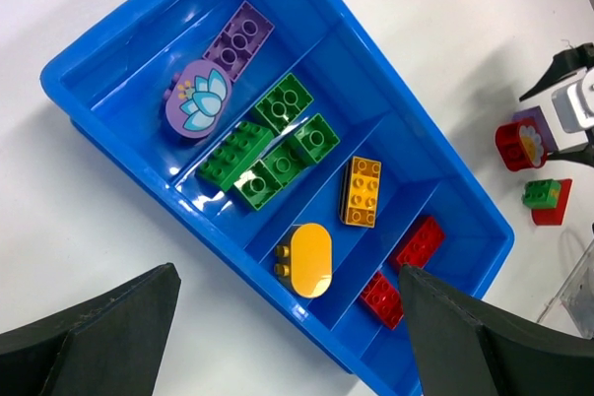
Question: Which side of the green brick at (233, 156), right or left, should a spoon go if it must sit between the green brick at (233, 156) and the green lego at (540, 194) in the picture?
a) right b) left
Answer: a) right

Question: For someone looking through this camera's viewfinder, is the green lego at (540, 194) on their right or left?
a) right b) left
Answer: a) right

